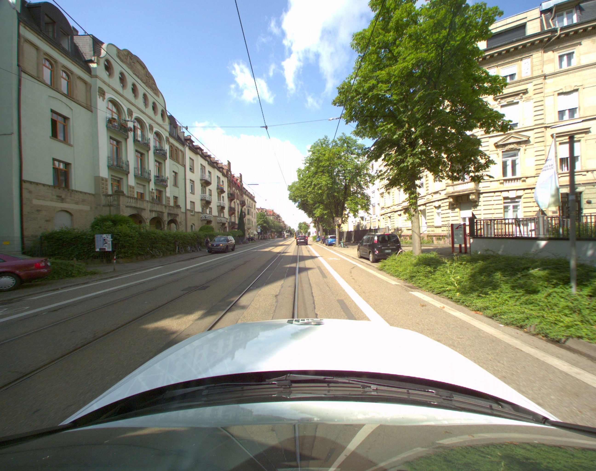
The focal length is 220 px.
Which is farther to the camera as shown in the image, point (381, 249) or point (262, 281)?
point (381, 249)

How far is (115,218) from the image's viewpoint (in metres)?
15.5

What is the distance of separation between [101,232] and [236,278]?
473 inches

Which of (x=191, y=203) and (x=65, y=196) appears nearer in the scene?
(x=65, y=196)

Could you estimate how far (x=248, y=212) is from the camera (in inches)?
2912

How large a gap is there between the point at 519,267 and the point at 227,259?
14.5 meters

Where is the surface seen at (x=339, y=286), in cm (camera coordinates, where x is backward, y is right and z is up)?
(-671, 112, -156)

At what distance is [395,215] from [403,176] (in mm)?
25511

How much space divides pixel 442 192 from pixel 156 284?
2494 centimetres

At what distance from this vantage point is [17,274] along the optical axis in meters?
7.65

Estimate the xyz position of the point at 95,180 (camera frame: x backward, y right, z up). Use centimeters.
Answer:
(-1880, -1745, 446)

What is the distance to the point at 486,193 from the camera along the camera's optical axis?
19.1m

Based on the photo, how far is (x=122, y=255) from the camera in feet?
46.3

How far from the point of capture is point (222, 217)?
49346mm

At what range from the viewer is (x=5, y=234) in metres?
13.6

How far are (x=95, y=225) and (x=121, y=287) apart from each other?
37.1ft

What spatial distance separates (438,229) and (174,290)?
24804mm

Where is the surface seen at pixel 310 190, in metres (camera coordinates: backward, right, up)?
(-25.04, 0.90, 4.89)

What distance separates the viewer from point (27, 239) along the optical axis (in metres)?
14.2

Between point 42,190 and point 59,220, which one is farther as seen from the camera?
point 59,220

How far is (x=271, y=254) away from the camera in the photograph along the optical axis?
18705mm

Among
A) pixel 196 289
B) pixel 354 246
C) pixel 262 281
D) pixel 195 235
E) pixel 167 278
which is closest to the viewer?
pixel 196 289

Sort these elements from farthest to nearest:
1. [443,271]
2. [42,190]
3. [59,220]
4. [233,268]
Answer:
[59,220] > [42,190] > [233,268] > [443,271]
